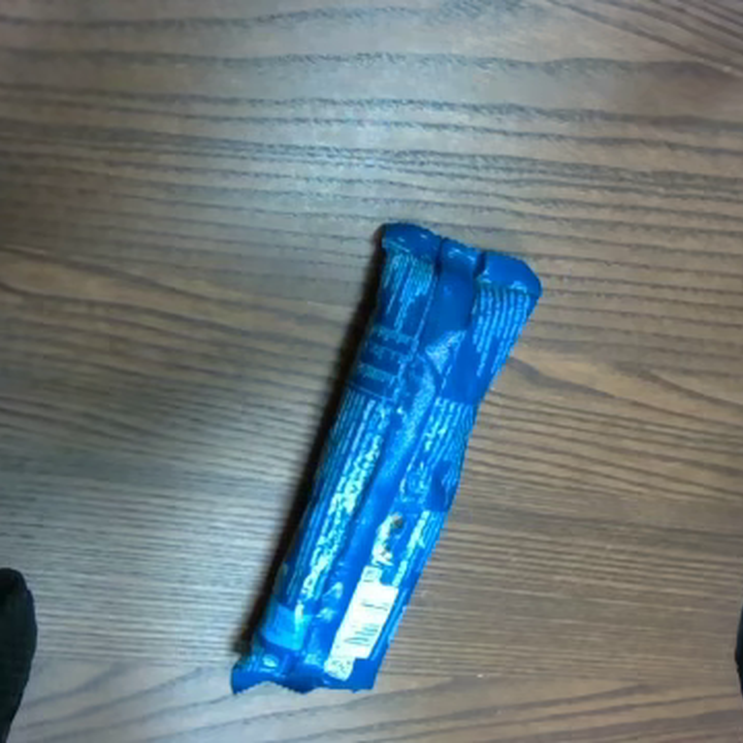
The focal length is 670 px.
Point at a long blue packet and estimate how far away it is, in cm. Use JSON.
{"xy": [459, 292], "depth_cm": 23.6}
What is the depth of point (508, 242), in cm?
25.7
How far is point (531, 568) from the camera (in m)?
0.31
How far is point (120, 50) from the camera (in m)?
0.21
